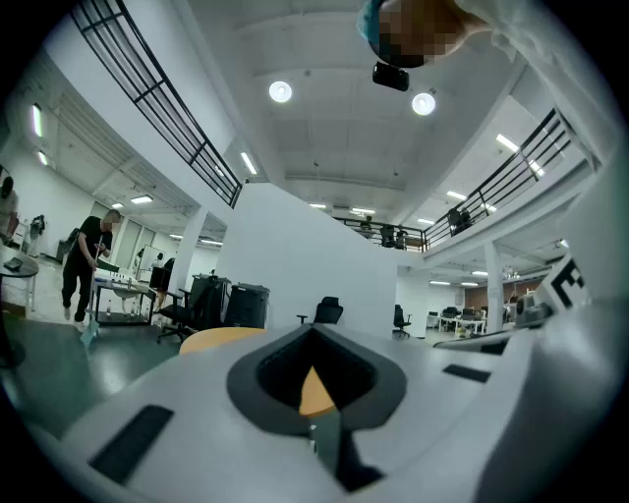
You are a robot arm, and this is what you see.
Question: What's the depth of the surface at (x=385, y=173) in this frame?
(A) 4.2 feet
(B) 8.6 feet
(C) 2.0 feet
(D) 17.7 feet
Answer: (D)

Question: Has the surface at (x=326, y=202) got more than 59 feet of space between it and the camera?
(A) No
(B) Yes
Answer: (A)

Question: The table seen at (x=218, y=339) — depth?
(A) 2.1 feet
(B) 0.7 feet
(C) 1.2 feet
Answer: (A)

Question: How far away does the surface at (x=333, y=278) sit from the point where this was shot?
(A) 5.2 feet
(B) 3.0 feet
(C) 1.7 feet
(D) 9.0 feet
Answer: (D)

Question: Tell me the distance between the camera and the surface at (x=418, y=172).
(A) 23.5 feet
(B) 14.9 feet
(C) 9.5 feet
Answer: (B)

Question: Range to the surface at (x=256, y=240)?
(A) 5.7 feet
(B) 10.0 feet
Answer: (B)

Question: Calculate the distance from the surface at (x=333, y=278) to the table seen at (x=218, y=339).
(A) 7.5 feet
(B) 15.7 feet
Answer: (A)

